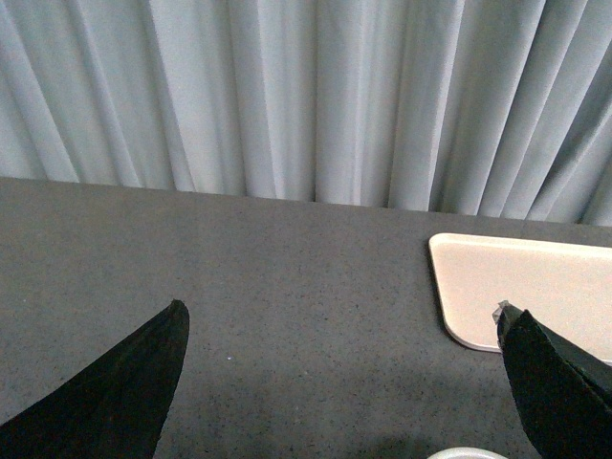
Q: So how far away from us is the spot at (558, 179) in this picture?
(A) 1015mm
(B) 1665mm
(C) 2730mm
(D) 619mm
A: D
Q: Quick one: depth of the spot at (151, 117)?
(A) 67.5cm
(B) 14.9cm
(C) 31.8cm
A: A
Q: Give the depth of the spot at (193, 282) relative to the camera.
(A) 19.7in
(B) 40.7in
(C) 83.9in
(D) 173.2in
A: A
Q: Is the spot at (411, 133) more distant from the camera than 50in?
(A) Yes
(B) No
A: B
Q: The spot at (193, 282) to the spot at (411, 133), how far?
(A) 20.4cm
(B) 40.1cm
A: B
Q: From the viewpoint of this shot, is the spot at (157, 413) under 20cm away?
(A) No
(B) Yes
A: B
